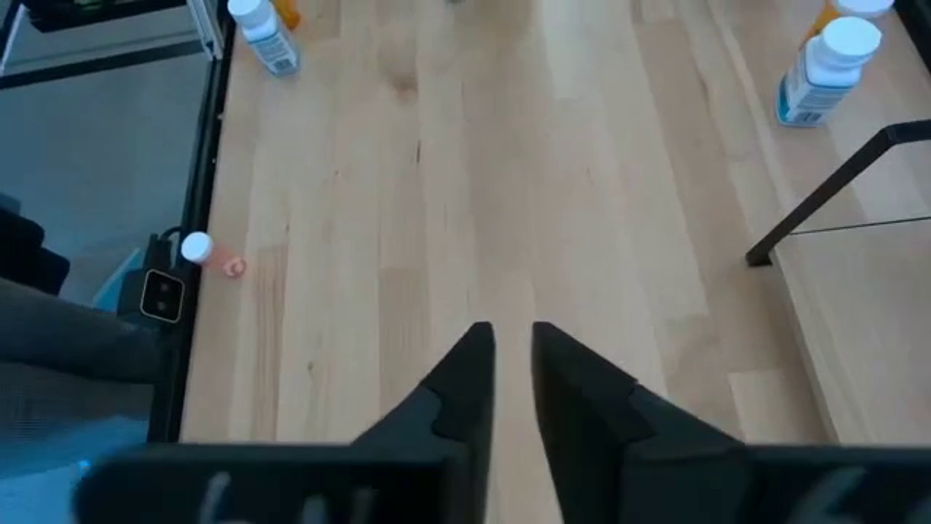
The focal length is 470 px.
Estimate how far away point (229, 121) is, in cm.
54.2
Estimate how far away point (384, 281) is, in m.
0.440
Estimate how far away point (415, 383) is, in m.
0.403
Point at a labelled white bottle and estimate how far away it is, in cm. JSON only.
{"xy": [822, 77], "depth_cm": 37.6}
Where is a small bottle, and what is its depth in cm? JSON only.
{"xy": [201, 249], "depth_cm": 41.2}
